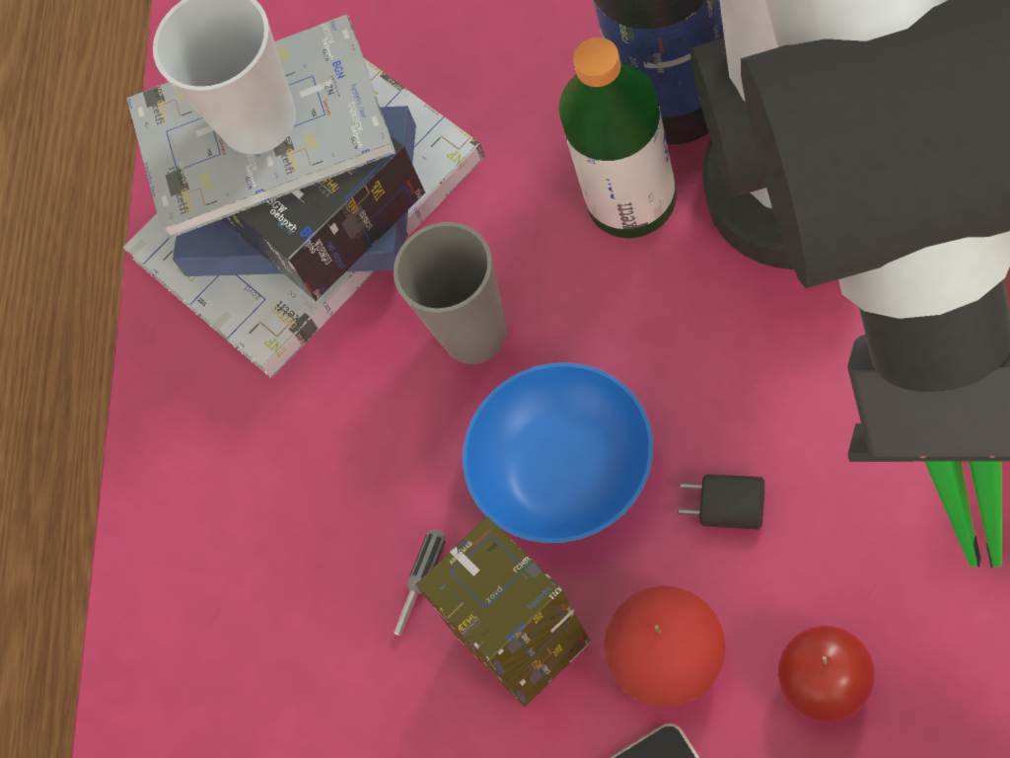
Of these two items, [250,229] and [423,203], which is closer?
[250,229]

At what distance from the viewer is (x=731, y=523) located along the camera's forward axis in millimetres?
1252

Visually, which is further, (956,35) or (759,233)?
(759,233)

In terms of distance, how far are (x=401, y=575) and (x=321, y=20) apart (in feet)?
1.593

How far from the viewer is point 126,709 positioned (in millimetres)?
1296

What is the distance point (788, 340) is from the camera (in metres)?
1.314

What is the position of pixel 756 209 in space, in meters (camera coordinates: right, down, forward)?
(0.181, -0.122, 1.321)

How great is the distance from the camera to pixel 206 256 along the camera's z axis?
1.372 metres

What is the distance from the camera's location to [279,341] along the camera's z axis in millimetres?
1367

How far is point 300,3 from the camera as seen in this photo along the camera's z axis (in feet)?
4.966

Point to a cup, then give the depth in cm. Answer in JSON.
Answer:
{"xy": [217, 56], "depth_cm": 128.2}

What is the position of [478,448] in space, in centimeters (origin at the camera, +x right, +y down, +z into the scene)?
(-1.9, 4.9, 129.9)

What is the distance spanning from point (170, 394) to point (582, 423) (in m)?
0.319

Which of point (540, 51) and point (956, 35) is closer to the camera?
point (956, 35)

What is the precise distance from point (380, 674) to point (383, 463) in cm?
15.7

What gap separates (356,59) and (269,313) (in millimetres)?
202

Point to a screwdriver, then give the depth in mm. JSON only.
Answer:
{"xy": [418, 569], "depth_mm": 1282}

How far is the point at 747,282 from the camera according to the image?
1.338 metres

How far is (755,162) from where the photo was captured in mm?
1215
